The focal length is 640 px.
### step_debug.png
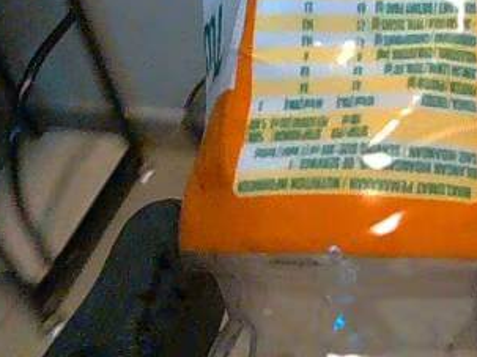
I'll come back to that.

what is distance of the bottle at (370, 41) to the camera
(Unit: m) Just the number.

0.07

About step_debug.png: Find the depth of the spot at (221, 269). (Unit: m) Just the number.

0.07

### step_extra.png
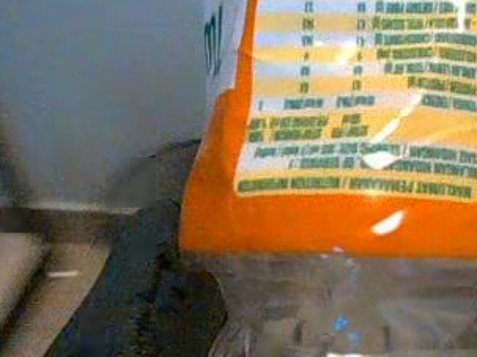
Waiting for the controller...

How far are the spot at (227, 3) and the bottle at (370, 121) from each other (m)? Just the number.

0.02

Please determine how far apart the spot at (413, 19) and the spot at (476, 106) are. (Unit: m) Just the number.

0.01

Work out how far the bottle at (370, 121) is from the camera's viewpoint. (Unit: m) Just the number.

0.06

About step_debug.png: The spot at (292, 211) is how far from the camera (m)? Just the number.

0.06

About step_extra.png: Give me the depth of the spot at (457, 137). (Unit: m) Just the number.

0.06

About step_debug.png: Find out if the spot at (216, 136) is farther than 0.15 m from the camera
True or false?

False

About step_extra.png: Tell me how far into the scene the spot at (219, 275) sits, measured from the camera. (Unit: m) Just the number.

0.07

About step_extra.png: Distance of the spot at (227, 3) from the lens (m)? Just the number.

0.07

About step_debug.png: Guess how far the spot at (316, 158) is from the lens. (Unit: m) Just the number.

0.06

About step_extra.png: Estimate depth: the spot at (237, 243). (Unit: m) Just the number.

0.07

